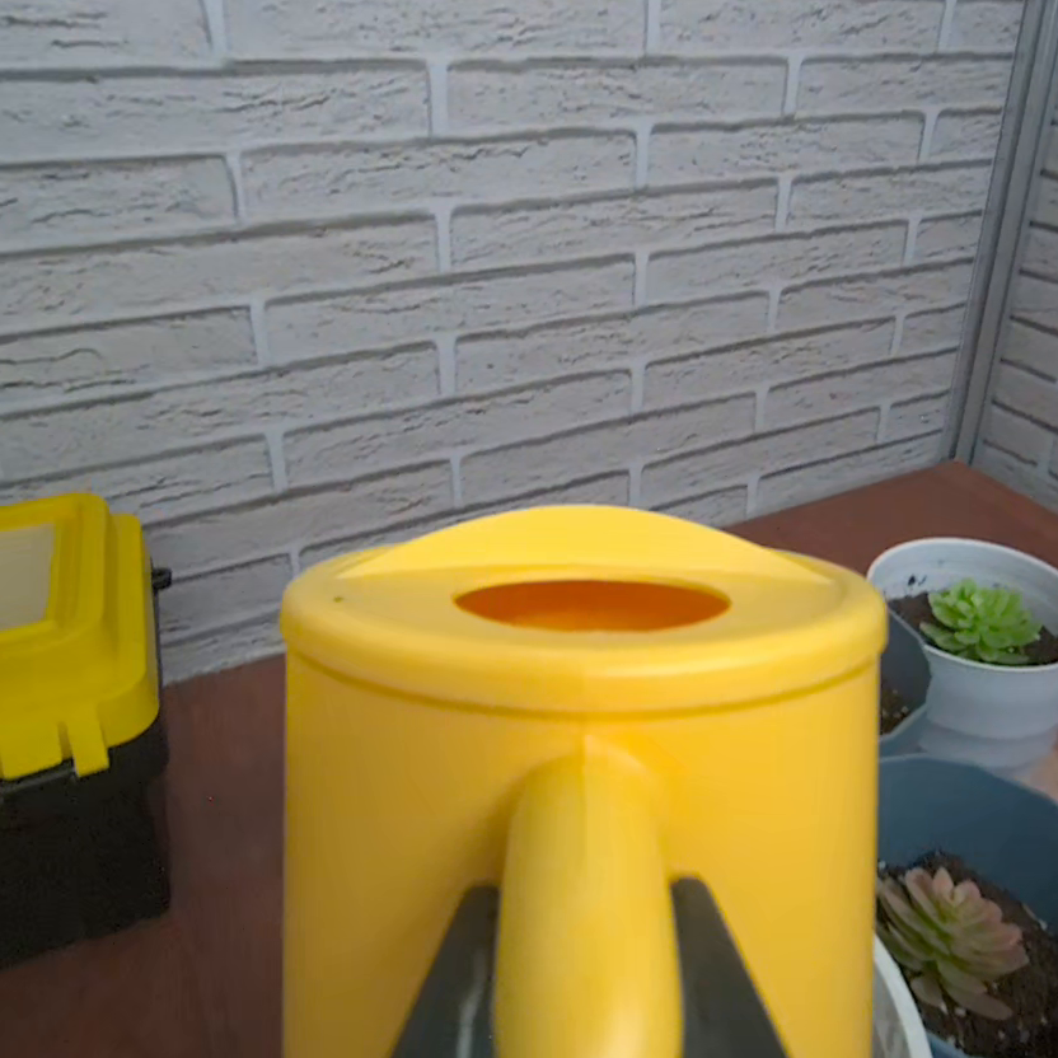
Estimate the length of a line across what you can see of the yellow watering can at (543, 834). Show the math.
Physical size ≈ 6.5 cm
Edges: (286, 834), (874, 834)
Size in the image = 874 - 286 = 588 px
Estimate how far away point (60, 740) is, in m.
0.377
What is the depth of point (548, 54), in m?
0.618
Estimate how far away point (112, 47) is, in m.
0.503
